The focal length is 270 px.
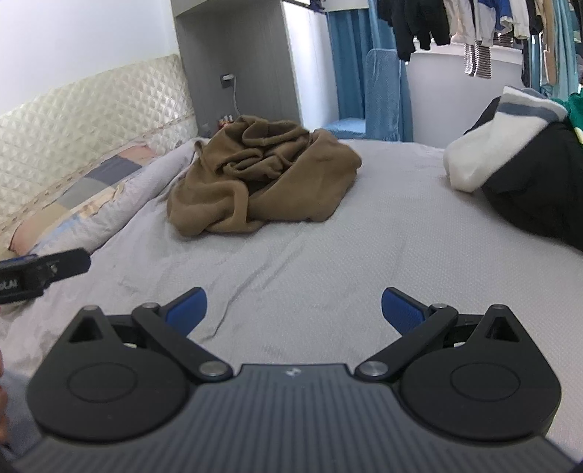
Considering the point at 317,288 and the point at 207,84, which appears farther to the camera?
the point at 207,84

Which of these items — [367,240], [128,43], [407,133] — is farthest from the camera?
[407,133]

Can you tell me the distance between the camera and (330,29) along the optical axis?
69.69 inches

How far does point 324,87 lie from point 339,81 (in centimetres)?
33.3

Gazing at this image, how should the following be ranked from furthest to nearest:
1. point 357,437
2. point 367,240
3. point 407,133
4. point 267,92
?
1. point 407,133
2. point 267,92
3. point 367,240
4. point 357,437

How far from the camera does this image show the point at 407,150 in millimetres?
759

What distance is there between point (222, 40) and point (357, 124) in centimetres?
108.4

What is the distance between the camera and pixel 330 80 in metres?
1.92

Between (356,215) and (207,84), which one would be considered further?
(207,84)

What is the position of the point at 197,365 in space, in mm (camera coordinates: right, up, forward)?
(-23, -32, 59)

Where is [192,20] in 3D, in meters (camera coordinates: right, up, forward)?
(-0.574, 1.221, 1.120)

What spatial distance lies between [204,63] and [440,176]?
1.44m

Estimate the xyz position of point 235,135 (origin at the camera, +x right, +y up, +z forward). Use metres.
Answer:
(-0.146, 0.258, 0.663)

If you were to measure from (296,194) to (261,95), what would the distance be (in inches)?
50.60

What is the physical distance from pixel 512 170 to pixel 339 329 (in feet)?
1.29

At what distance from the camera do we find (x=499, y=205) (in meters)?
0.40

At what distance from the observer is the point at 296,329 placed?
33.7 centimetres

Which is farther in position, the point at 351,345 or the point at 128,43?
the point at 128,43

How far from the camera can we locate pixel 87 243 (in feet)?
1.87

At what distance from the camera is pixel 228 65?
58.50 inches

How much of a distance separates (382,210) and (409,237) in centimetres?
10.4

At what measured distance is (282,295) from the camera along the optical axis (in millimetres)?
395

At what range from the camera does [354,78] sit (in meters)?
1.98
